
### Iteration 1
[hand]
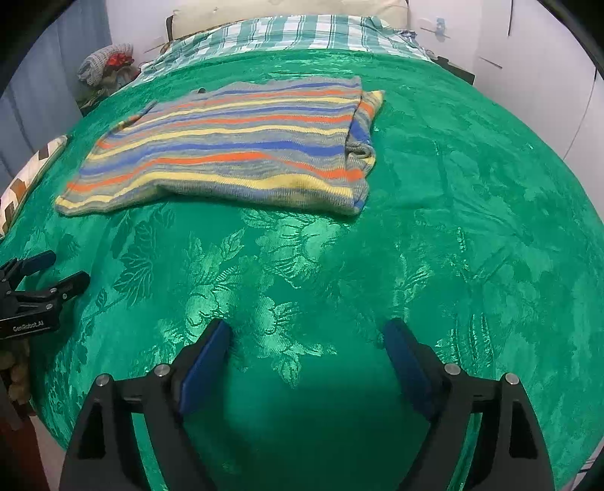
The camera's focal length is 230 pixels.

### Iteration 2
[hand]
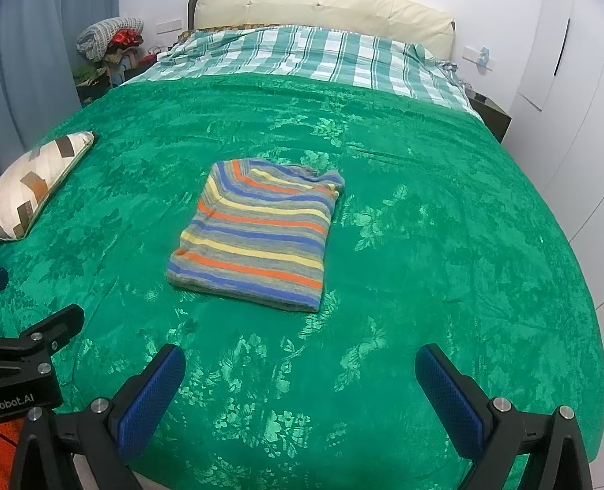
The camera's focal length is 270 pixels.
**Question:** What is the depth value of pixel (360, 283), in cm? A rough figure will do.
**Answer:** 33cm

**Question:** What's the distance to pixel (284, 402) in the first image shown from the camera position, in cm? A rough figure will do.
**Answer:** 9cm

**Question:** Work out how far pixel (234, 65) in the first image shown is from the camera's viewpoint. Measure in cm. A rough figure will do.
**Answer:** 42cm

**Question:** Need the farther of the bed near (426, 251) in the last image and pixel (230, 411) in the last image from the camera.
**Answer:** the bed near (426, 251) in the last image

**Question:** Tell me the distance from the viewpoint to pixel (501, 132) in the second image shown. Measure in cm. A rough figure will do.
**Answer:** 135cm

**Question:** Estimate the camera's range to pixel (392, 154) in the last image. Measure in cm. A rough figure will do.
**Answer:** 54cm

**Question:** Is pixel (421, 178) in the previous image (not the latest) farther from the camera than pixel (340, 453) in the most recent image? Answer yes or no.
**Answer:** no

